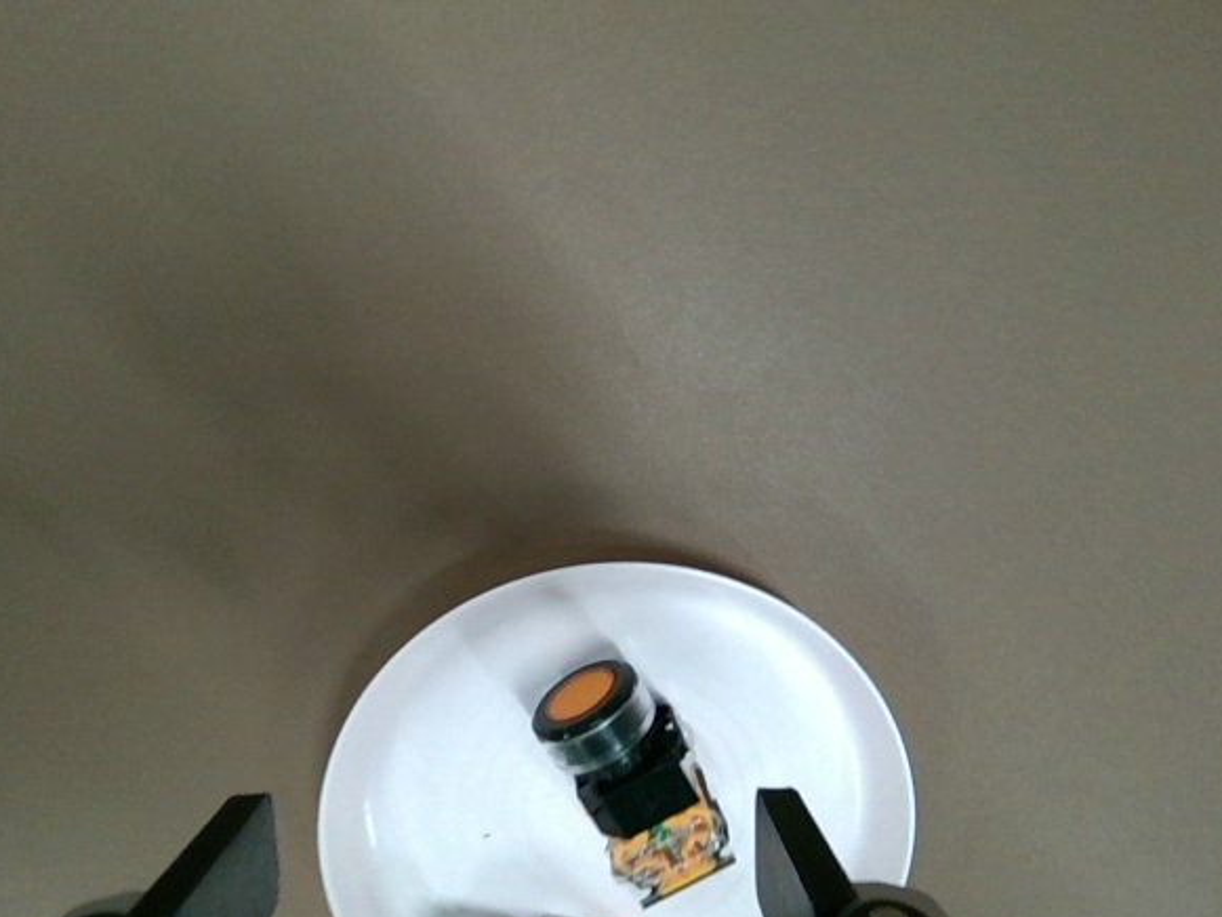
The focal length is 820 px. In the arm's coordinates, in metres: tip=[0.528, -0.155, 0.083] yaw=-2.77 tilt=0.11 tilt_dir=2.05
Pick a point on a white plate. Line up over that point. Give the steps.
White plate: pixel (453, 825)
Where the gripper would land: (526, 641)
Error right in the picture: about -0.026 m
Error up in the picture: about -0.065 m
Picture right, in the arm's axes = (cos(yaw), sin(yaw)) = (cos(-2.77), sin(-2.77)) = (-0.932, -0.363)
Picture up, in the arm's axes = (-sin(yaw), cos(yaw)) = (0.363, -0.932)
Move = error right * picture right + error up * picture up = -0.026 * (-0.932, -0.363) + (-0.065) * (0.363, -0.932) = (0.001, 0.070) m
Target = tip + move = (0.528, -0.155) + (0.001, 0.070) = (0.529, -0.085) m
Distance to move = sqrt(0.001^2 + 0.070^2) = 0.070 m
Lined up to begin with (within 0.02 m)? 0.070 >= 0.02, so no
